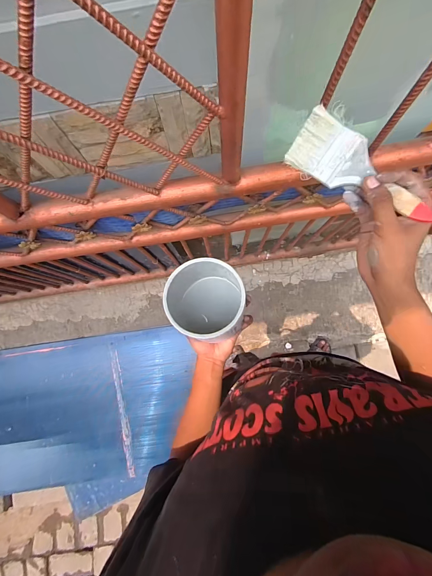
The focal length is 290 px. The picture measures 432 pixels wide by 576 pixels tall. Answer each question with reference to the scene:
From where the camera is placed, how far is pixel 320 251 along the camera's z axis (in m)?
1.205

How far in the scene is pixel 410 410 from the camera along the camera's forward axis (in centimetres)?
25.6

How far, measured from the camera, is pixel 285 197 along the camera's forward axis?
68.5cm

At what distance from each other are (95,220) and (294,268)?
0.933 meters

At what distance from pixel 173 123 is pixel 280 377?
0.548 meters

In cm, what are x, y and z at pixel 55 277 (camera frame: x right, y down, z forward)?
(-58.0, -3.7, 105.2)

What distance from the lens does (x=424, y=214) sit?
1.016ft

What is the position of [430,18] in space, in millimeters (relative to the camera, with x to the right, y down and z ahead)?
(326, -410, 442)

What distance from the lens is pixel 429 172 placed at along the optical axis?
2.014 feet

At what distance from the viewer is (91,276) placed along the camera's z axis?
108.8 cm

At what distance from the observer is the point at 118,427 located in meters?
1.439

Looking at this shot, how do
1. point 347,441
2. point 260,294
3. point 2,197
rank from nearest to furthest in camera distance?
point 347,441 → point 2,197 → point 260,294

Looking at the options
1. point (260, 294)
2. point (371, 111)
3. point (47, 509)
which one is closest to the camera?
point (371, 111)

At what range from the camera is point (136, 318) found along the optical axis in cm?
137.5

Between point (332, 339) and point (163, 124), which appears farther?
point (332, 339)

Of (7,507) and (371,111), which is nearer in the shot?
(371,111)

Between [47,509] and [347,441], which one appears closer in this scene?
[347,441]

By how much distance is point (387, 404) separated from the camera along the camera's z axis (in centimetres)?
27.4

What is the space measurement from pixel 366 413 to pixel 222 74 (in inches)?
14.44

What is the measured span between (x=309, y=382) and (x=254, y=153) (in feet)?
1.348

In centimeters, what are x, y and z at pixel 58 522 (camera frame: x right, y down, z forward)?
(-77.8, 116.0, 144.1)

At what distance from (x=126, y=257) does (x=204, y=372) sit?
0.559 metres

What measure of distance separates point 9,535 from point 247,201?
1.960 m
